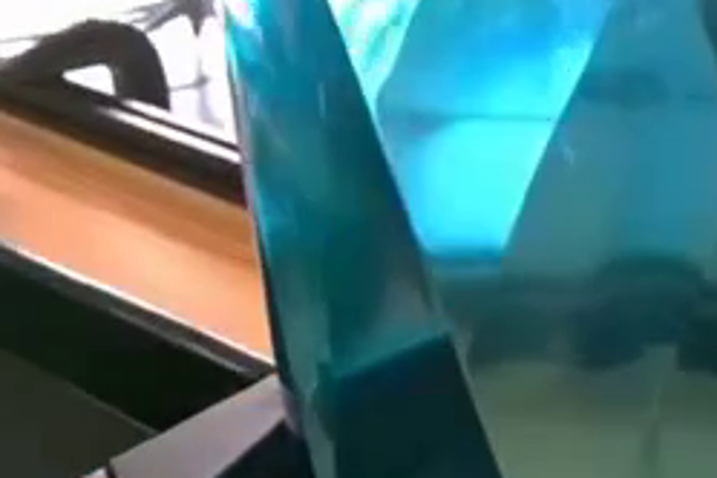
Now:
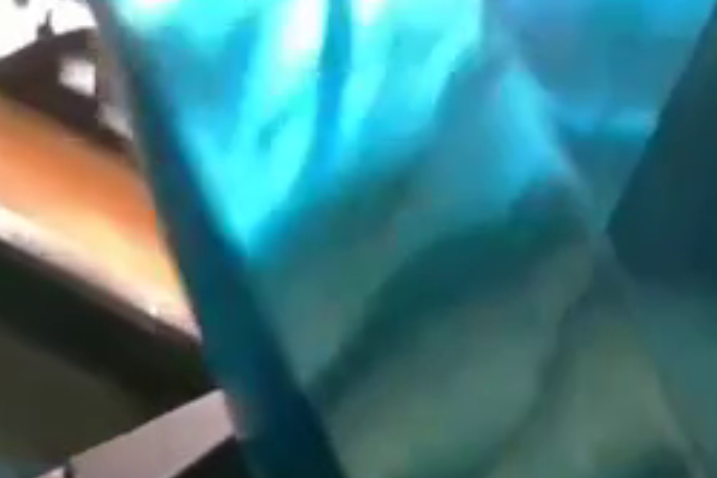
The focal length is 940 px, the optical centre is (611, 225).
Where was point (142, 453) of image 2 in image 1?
on the gripper
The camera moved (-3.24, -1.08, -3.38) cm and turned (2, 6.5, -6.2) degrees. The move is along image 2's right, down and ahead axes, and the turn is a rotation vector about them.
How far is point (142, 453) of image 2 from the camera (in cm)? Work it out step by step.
Match in image 1: it moves with the camera, so can't triangulate
Depth by eye ≈ 7.7 cm
